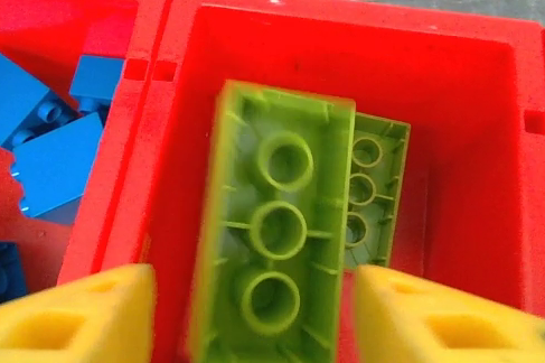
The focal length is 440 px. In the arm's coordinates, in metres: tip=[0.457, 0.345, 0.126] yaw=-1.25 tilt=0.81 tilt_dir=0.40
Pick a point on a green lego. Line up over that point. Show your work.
Green lego: pixel (379, 145)
Going straight down, the gripper lands at: (273, 285)
Error right in the image ≈ 0.046 m
Error up in the image ≈ 0.055 m
Image right, in the arm's axes = (cos(yaw), sin(yaw)) = (cos(-1.25), sin(-1.25)) = (0.315, -0.949)
Image up, in the arm's axes = (-sin(yaw), cos(yaw)) = (0.949, 0.315)
Move = error right × image right + error up × image up = 0.046 × (0.315, -0.949) + 0.055 × (0.949, 0.315) = (0.067, -0.026) m
New position = tip + move = (0.457, 0.345) + (0.067, -0.026) = (0.524, 0.319) m
Distance to move = √(0.067² + (-0.026)²) = 0.072 m
Lined up before moving (within 0.02 m)? 0.072 ≥ 0.02, so no
